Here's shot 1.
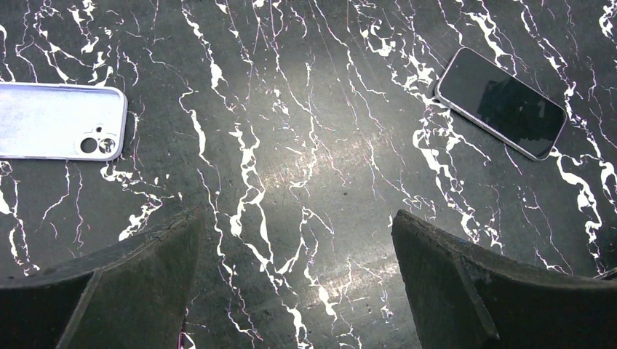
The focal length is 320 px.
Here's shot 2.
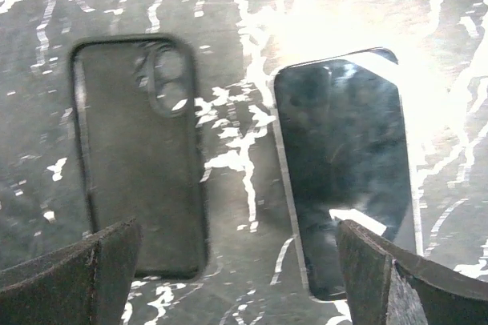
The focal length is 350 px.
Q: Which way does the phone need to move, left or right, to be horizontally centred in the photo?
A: right
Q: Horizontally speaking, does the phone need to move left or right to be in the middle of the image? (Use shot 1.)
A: left
